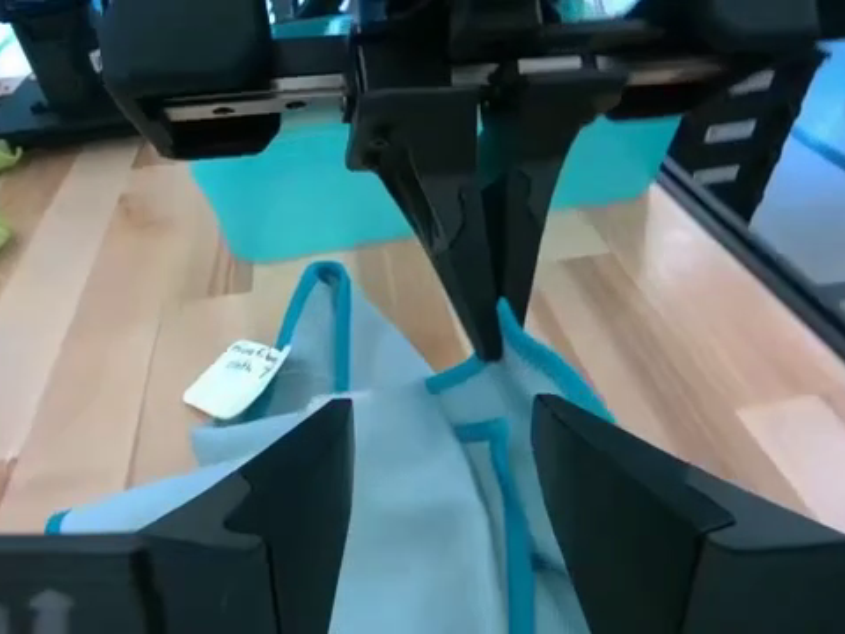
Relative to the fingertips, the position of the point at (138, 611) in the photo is lower.
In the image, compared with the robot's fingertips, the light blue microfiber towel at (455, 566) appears lower.
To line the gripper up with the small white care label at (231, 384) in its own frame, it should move 7.4 cm left and 4.7 cm down.
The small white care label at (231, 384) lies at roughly 23.1 cm from the camera.
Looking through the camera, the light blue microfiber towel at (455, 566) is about 15.2 cm away.
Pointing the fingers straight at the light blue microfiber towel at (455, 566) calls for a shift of 0.8 cm right and 5.8 cm down.
